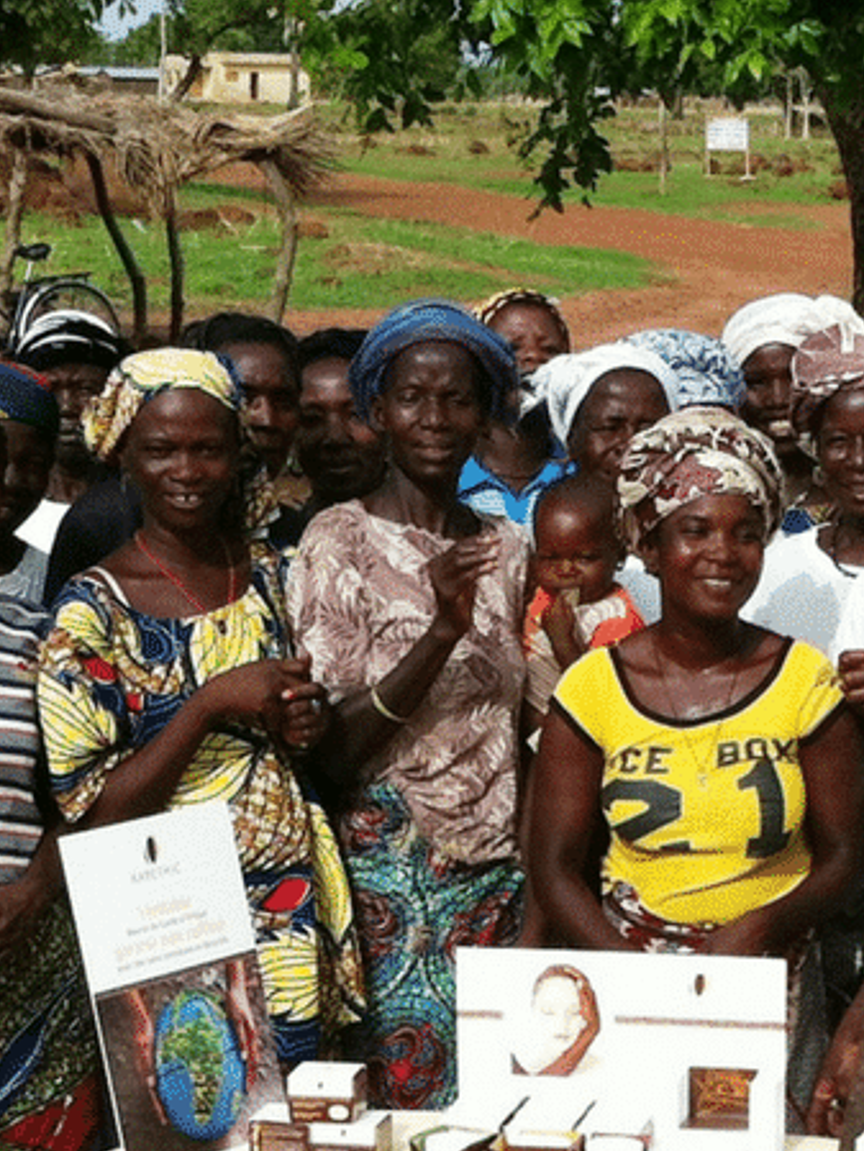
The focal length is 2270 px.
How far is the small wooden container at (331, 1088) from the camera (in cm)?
341.2
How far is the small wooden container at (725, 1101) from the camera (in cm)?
335.5
